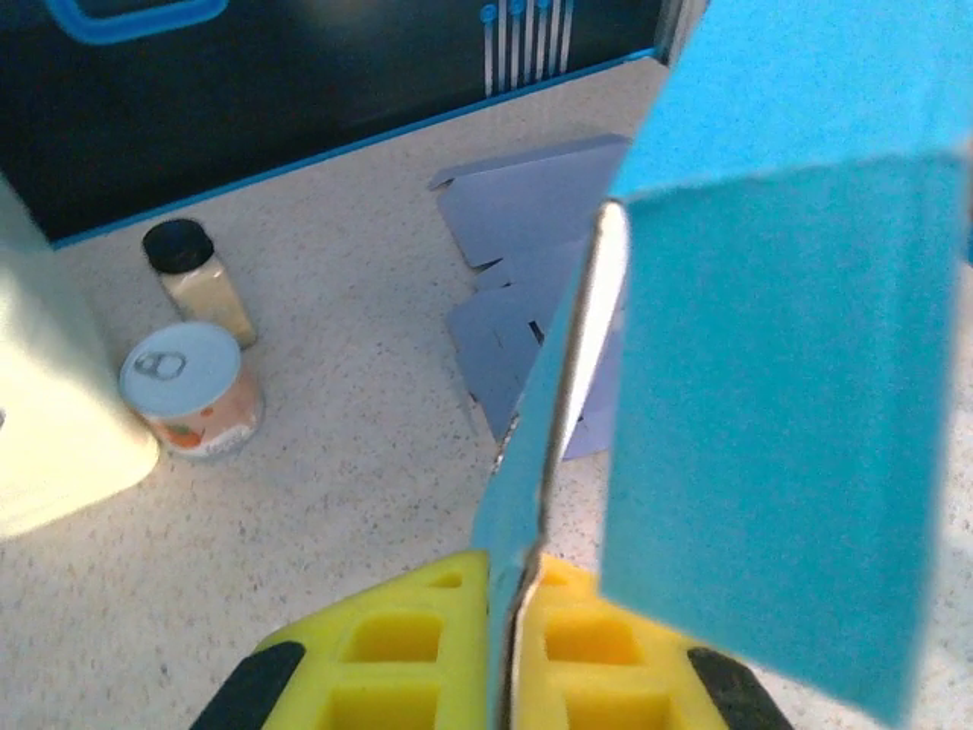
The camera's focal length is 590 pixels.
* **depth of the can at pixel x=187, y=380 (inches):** 14.9
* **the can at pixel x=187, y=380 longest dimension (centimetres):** 9.3
